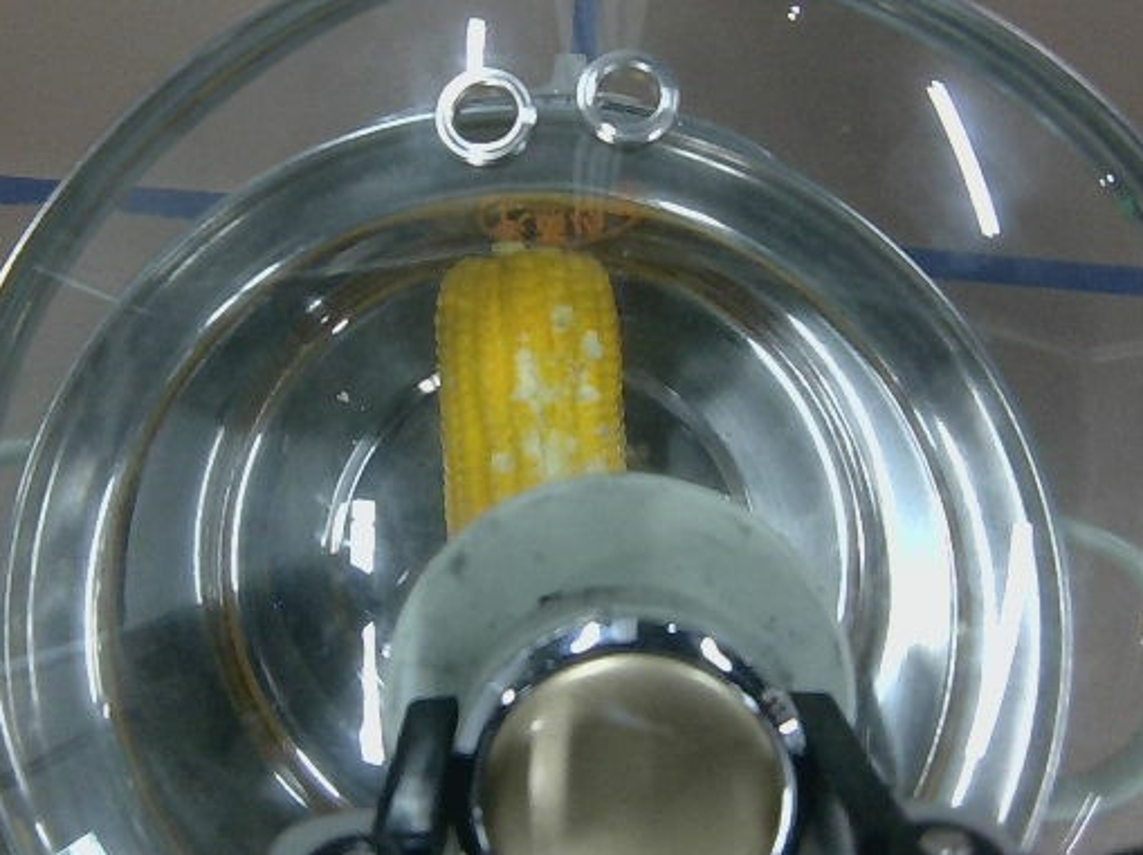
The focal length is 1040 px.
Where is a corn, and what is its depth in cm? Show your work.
Location: (533, 389)
Edges: (440, 390), (620, 381)
Apparent size = sqrt((620 - 440)^2 + (390 - 381)^2) = 180 px
Real size ≈ 4.8 cm
Depth = focal length * real size / apparent size = 1040 * 4.8 / 180 = 27.7 cm
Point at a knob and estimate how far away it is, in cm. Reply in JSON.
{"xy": [632, 768], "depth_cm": 12.8}
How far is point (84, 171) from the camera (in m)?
0.188
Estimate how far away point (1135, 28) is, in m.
0.350
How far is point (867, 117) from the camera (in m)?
0.344
